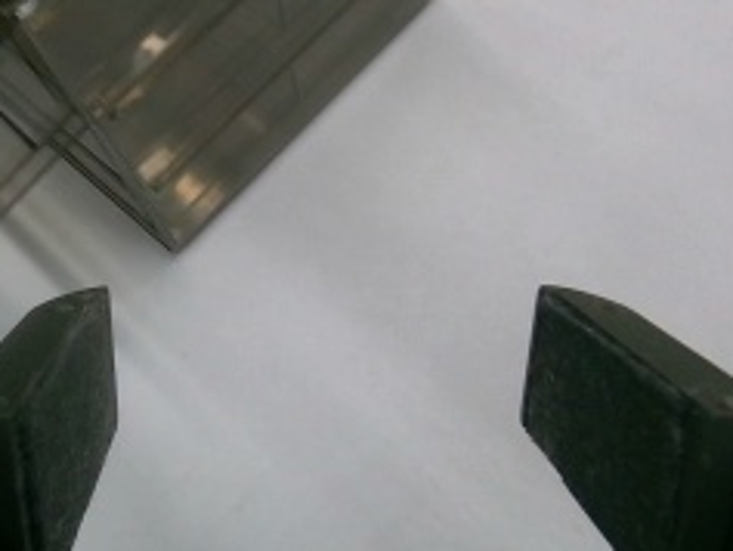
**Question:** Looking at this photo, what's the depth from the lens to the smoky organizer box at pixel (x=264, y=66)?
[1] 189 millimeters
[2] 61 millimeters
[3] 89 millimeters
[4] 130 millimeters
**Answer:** 1

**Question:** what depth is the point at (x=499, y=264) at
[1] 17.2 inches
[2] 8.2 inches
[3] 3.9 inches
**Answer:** 2

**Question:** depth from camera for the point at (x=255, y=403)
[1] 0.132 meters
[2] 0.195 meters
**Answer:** 2

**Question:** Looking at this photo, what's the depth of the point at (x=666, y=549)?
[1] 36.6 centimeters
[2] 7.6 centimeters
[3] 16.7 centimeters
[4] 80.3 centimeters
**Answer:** 2

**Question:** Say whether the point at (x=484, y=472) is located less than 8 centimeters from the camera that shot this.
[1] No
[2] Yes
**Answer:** 1

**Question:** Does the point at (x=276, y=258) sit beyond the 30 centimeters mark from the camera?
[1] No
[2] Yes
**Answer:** 1

